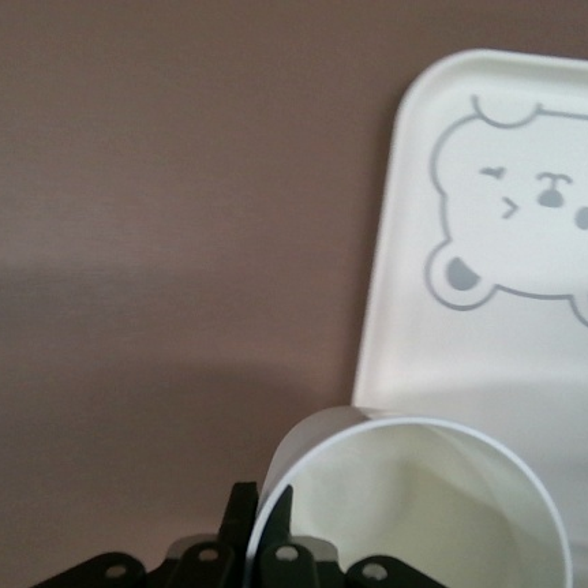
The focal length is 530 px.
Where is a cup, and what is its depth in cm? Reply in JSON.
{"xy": [420, 490], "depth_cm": 18.8}
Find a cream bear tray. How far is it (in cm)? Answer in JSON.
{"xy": [549, 296], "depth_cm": 22.0}
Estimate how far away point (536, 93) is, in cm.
21.3
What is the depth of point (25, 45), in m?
0.228
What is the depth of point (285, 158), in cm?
22.5
